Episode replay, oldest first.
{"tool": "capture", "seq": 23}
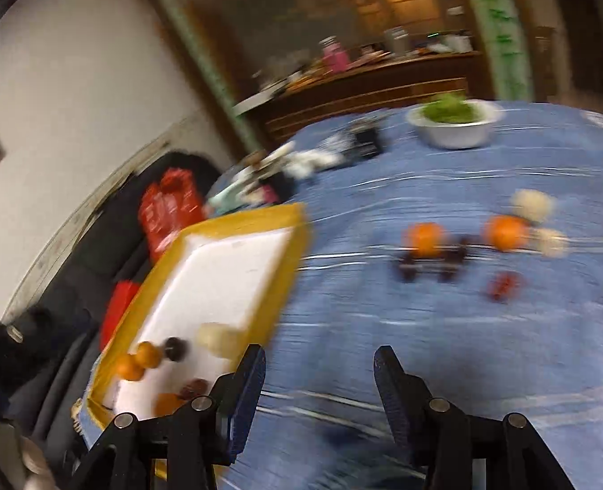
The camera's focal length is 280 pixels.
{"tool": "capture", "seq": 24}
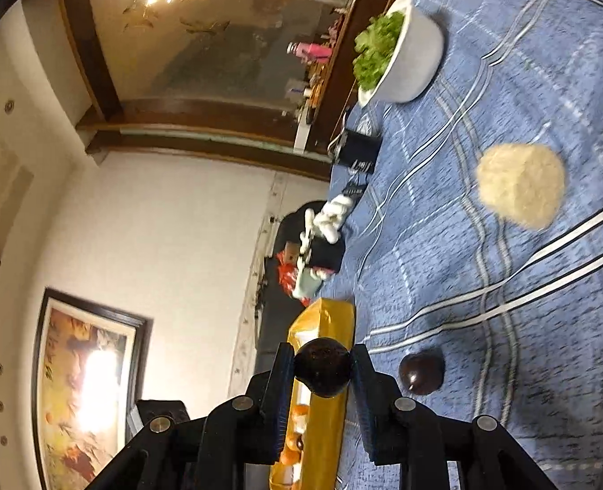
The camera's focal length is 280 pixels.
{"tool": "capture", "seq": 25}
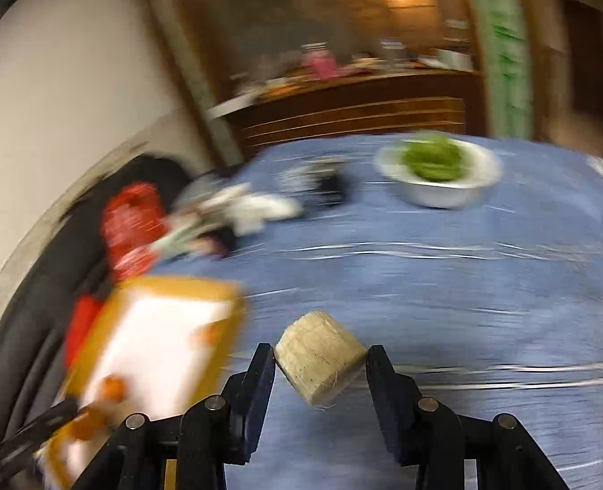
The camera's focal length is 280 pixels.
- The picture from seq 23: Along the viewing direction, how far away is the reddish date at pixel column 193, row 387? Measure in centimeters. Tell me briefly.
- Close to 22.1 centimetres.
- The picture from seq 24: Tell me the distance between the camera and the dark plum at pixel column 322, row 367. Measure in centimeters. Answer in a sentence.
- It's about 10.6 centimetres away.
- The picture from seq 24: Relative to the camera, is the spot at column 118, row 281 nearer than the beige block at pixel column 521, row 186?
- no
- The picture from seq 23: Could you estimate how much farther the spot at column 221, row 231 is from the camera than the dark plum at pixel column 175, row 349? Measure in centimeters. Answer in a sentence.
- My estimate is 14.0 centimetres.
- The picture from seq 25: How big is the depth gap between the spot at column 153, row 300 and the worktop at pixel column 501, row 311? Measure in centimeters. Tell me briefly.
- Close to 16.3 centimetres.
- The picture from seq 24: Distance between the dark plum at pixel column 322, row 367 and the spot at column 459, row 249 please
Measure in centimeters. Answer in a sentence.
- I'd say 10.3 centimetres.
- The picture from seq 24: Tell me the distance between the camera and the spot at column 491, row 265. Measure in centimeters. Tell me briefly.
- Estimated at 11.1 centimetres.
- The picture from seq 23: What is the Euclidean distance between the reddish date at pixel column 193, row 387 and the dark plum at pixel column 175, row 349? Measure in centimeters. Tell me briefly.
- Estimated: 5.9 centimetres.
